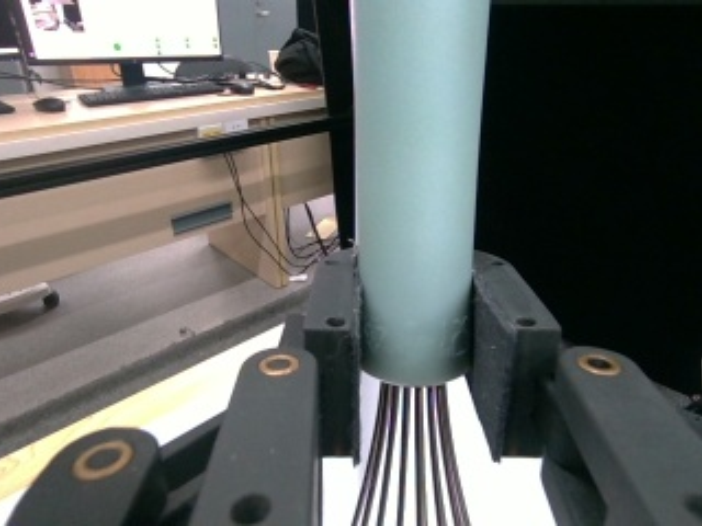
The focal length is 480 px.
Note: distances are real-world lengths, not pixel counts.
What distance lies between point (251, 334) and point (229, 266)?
0.51 m

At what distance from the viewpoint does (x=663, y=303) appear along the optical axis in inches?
24.69

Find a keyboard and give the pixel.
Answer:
[167, 93]

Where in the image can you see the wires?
[420,465]

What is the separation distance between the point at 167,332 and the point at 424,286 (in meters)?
1.70

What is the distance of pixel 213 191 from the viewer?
5.181 ft

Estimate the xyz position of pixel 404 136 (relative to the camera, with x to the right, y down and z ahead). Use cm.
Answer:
(0.9, -2.1, 7.9)

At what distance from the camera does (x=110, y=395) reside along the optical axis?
139.6 cm

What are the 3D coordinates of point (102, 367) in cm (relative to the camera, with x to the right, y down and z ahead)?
(-77.9, 32.6, 149.9)

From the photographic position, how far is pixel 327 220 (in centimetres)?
224.2

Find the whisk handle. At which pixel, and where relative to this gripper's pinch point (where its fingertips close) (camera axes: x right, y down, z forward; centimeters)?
(417, 198), offset (0.0, -1.9, -3.1)

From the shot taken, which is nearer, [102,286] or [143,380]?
[143,380]

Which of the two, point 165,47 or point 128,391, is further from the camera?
point 165,47

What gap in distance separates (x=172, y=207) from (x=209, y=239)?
717mm

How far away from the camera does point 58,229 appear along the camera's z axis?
131.7 cm

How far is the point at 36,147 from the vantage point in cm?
116.9

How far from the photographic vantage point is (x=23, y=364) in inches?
59.43

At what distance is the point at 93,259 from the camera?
1.41m

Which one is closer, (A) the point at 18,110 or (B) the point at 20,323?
(A) the point at 18,110

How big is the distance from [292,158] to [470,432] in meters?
1.42
